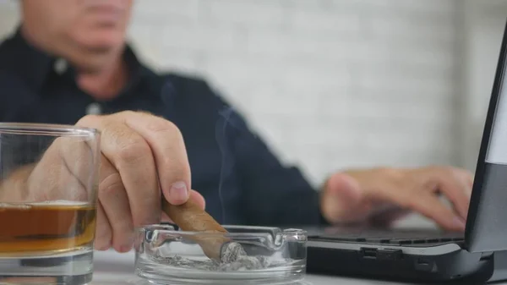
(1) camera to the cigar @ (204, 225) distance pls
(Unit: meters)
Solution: 0.576 m
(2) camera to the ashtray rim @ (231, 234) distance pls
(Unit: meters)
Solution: 0.534 m
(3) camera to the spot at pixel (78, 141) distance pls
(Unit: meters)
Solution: 0.536 m
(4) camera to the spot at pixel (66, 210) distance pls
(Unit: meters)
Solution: 0.522 m
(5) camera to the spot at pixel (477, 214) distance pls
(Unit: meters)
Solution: 0.545 m
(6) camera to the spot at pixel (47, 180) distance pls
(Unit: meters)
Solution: 0.526 m
